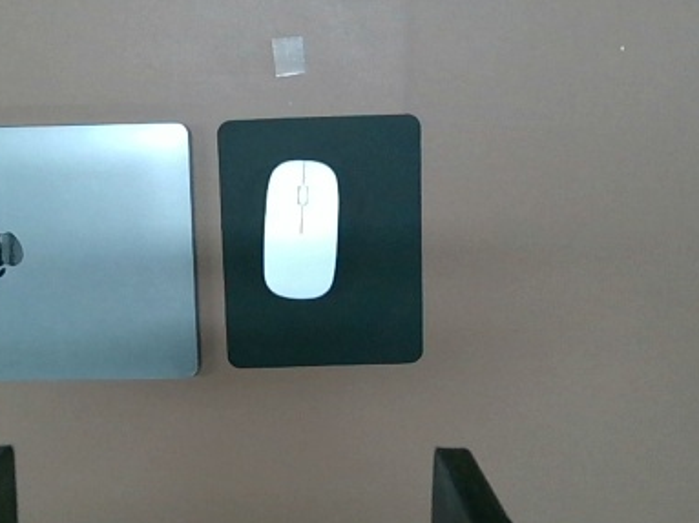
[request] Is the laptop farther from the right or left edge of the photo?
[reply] right
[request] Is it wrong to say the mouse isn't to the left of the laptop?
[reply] no
